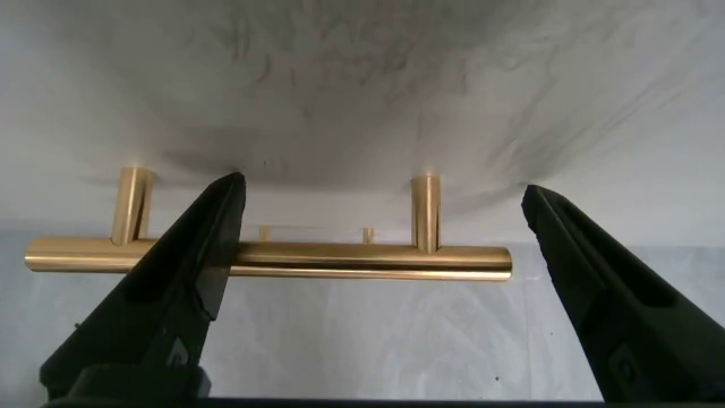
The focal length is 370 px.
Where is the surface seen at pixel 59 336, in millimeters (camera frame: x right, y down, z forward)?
(-408, 180, 497)

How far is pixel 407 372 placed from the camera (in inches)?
21.02

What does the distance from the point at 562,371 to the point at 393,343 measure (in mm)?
262

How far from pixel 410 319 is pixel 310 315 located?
0.482ft

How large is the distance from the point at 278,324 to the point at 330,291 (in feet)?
0.285

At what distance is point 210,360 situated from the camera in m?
0.511

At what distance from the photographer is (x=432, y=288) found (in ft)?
1.837

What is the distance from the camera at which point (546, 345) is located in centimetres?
55.9

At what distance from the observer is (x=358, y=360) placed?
530 mm

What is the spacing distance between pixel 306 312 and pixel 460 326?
0.230 meters

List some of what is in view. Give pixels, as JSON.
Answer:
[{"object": "handle", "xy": [339, 260]}]

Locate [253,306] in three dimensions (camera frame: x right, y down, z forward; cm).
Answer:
(-15.4, 14.8, 53.0)

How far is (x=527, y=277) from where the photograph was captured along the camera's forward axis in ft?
1.900

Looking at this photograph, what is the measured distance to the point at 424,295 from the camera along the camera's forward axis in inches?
21.95

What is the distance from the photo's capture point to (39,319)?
500mm
